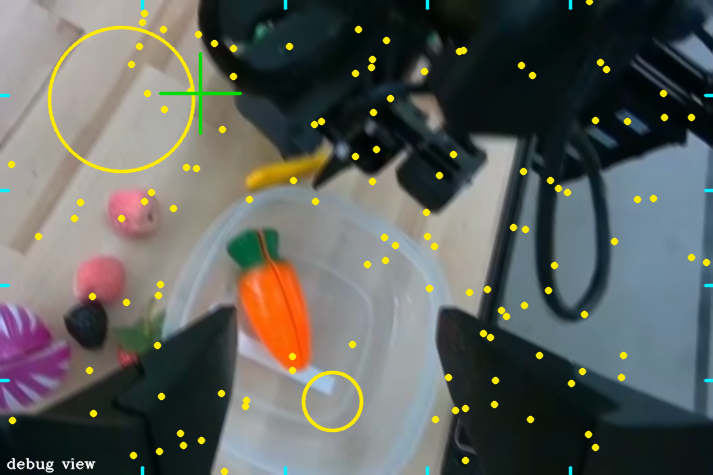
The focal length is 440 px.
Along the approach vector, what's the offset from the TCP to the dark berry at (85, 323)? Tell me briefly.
Approx. 4.8 in.
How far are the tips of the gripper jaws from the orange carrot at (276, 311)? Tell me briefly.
I'd put it at 6.3 in.
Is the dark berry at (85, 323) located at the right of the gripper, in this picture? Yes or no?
No.
